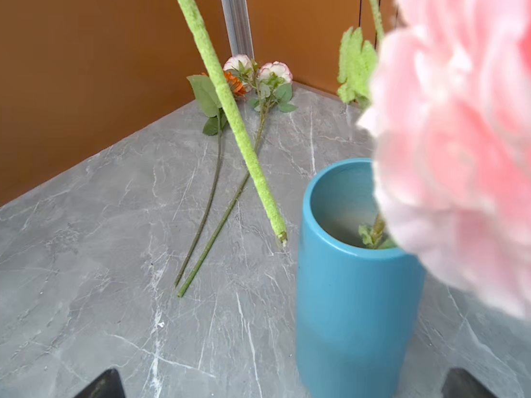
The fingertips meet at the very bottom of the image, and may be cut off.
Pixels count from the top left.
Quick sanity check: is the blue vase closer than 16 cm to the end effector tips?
yep
